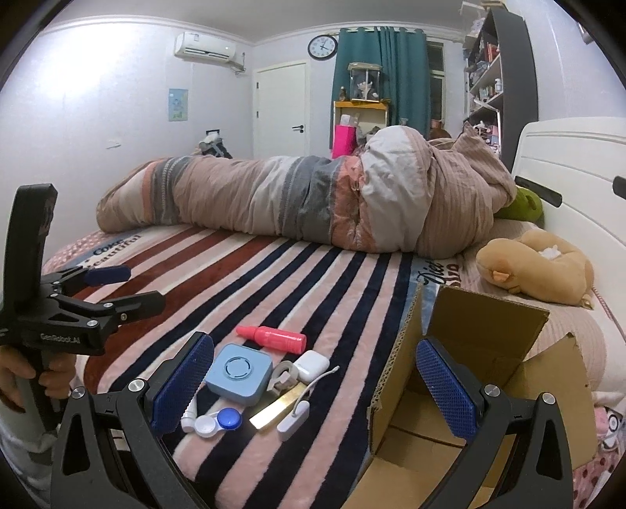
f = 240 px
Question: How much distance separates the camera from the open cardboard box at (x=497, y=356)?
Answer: roughly 19.6 centimeters

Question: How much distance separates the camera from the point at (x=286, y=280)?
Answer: roughly 54.8 centimeters

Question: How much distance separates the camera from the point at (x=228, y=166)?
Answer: roughly 72.0 centimeters

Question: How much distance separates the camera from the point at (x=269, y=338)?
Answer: roughly 35.7 centimeters

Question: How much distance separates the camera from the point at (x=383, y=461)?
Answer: roughly 12.6 centimeters

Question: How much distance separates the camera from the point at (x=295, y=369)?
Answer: roughly 30.7 centimeters

